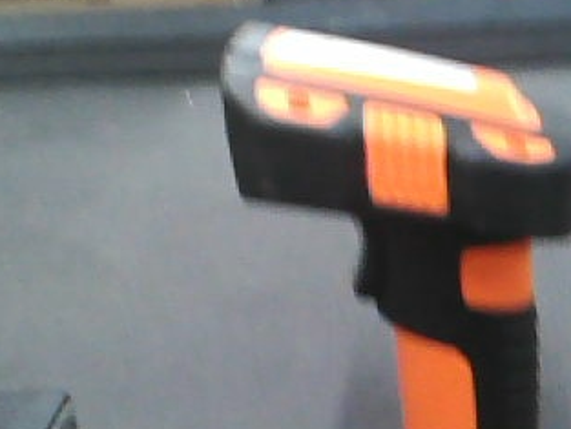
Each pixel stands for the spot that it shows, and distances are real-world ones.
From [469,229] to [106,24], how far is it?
0.760 m

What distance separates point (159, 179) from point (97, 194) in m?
0.046

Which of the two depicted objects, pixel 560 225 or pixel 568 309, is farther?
pixel 568 309

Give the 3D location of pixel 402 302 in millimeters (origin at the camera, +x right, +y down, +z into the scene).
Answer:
(35, 27, 271)

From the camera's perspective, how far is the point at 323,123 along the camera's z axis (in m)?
0.233

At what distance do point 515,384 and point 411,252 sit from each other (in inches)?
2.29

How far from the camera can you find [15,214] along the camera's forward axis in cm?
66.5

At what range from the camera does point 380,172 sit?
235 millimetres

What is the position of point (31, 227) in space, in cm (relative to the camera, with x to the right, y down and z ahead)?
(-17.2, 0.9, 63.8)

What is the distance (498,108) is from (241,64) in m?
0.071

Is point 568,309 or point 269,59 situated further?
point 568,309

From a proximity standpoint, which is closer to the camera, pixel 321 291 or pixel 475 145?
pixel 475 145

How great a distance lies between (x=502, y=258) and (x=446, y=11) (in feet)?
2.092

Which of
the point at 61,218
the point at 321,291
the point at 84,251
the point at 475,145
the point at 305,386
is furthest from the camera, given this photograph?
the point at 61,218

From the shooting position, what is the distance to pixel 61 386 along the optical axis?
455 millimetres

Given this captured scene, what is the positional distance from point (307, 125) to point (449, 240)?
5.7 centimetres

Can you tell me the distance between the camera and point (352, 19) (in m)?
0.878

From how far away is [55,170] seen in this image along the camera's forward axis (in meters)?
0.738

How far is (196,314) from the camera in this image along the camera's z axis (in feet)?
1.643

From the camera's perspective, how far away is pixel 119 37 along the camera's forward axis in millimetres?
945

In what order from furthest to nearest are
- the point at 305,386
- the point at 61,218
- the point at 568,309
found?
the point at 61,218 → the point at 568,309 → the point at 305,386

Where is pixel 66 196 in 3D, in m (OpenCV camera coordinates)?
(-0.160, -0.013, 0.683)

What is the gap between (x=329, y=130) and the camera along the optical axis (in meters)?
0.232
